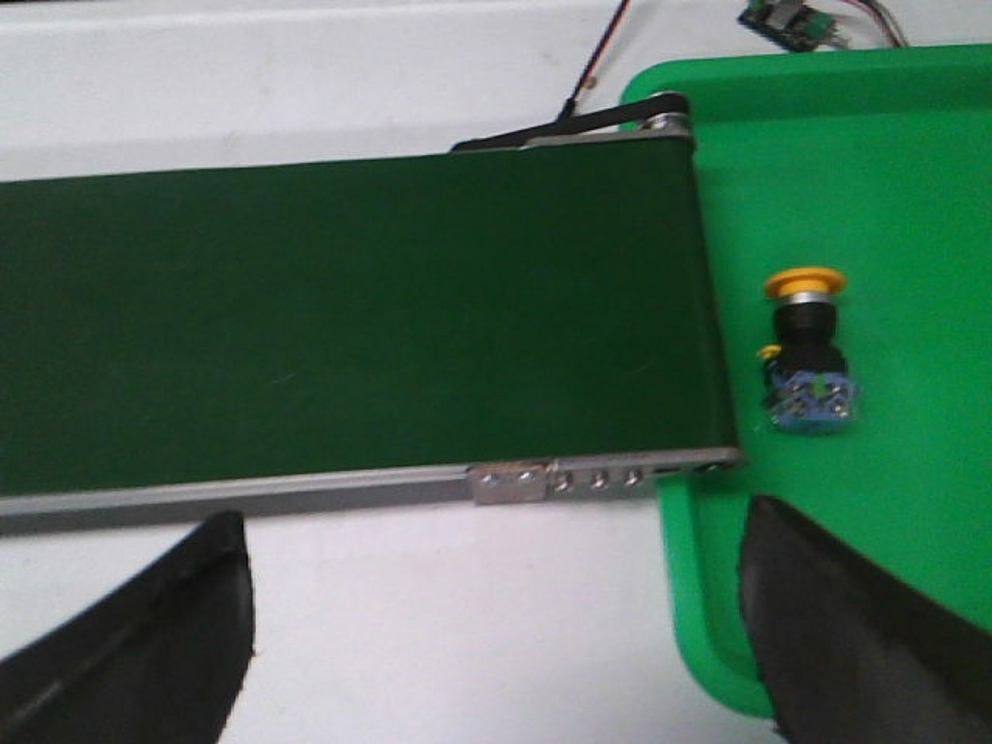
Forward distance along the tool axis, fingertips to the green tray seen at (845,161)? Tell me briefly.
About 346 mm, forward only.
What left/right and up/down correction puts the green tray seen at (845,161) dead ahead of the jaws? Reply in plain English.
194 mm to the right and 20 mm up in the gripper's frame.
